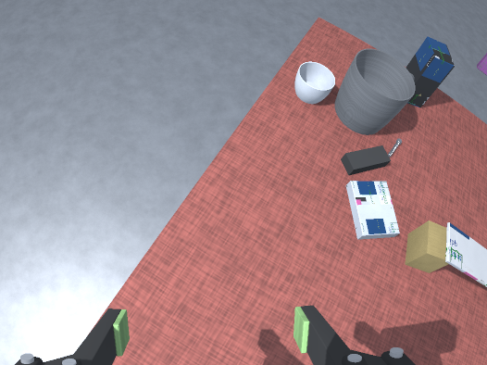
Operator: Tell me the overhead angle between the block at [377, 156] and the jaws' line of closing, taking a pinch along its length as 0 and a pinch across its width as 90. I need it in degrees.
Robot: 16°
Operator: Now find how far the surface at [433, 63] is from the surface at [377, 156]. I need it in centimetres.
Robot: 17 centimetres
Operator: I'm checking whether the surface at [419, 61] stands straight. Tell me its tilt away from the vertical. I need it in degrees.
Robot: 0°
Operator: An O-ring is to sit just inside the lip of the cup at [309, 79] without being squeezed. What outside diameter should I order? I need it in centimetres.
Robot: 5 centimetres
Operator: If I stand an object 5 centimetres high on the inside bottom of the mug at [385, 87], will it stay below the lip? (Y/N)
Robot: Y
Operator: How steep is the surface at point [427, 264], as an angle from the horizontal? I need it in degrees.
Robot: 90°
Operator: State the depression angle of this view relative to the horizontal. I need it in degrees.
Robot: 60°
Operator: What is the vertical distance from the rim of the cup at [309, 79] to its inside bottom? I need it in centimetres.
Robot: 3 centimetres
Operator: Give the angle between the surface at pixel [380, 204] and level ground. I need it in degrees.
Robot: 0°
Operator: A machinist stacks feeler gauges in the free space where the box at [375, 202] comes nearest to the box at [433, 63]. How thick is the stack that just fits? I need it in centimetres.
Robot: 17 centimetres
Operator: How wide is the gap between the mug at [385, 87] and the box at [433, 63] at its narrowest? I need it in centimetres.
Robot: 2 centimetres
